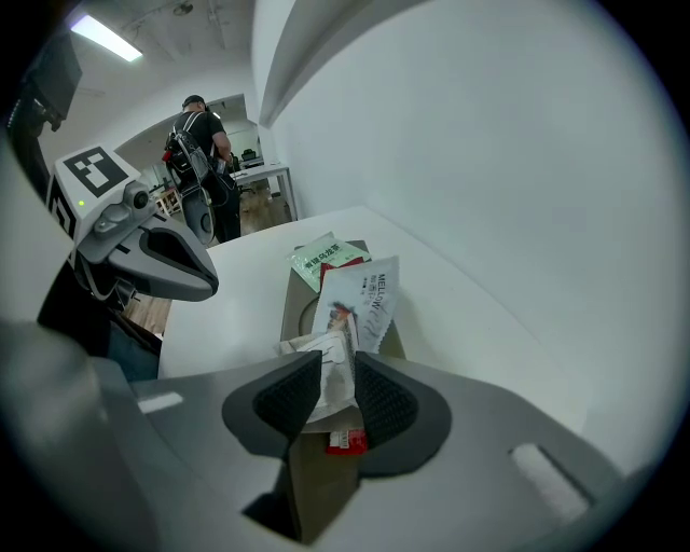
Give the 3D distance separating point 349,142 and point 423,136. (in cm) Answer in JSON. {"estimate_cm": 33.6}
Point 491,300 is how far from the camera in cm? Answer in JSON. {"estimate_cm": 24.1}
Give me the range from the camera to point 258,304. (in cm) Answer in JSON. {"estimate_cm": 26.1}
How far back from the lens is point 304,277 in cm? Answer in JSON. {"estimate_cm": 20.4}
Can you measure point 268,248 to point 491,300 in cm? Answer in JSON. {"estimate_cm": 49.5}
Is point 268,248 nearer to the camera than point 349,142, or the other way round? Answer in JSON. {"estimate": "point 268,248"}
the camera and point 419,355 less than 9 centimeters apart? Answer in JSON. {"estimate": false}
